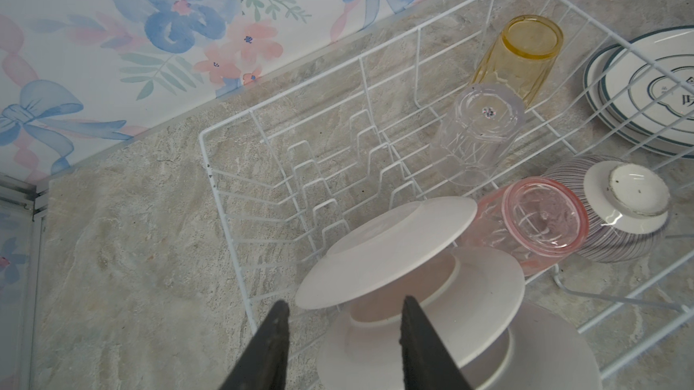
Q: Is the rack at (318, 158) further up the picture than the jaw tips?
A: yes
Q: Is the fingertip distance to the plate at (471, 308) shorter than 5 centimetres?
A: no
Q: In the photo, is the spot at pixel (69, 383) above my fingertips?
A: no
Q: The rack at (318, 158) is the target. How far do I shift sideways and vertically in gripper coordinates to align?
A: left: 2.7 centimetres, then down: 9.1 centimetres
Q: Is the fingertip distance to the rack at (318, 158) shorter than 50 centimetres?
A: yes
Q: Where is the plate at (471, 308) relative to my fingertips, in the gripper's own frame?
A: right: 8.3 centimetres, then down: 6.6 centimetres, then forward: 4.9 centimetres
